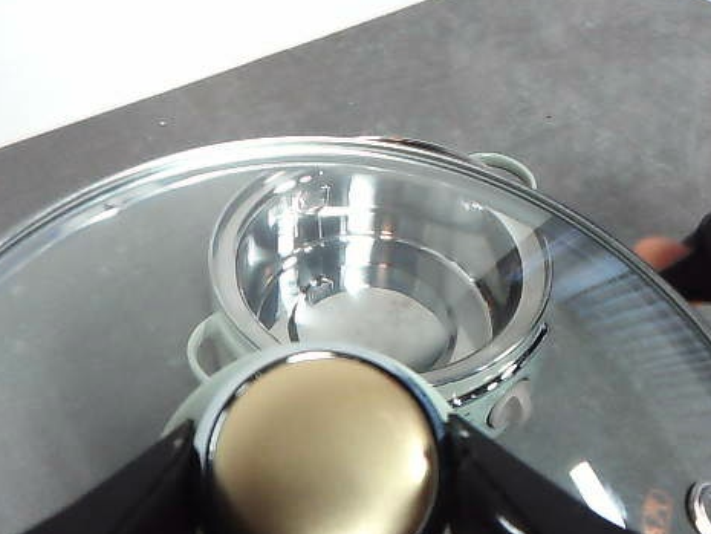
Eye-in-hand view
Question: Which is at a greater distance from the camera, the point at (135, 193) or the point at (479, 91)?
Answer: point at (479, 91)

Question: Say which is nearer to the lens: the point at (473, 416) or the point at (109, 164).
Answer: point at (473, 416)

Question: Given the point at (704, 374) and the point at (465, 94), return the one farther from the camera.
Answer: point at (465, 94)

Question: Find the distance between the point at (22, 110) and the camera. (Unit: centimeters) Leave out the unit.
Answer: 74.6

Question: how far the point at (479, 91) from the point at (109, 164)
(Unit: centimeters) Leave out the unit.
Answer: 43.2

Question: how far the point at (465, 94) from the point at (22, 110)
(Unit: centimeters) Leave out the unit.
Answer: 49.8

